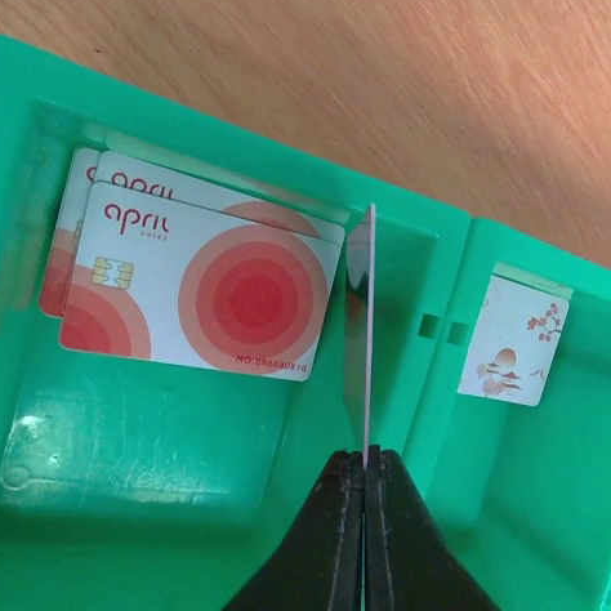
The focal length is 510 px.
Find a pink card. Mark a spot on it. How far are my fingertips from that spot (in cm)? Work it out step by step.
Where the fingertips would meet: at (364, 476), depth ≈ 9.5 cm
Pink card: at (179, 282), depth ≈ 17.0 cm
Ahead = object depth - fingertip depth = 17.0 - 9.5 = 7.5 cm
Right of the fingertips ≈ -6.2 cm
Down from the fingertips ≈ -3.9 cm
Straight-line distance = sqrt(ahead^2 + right^2 + down^2) = sqrt(7.5^2 + (-6.2)^2 + (-3.9)^2) = 10.5 cm
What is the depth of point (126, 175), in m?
0.159
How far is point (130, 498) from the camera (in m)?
0.196
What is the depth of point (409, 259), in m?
0.151
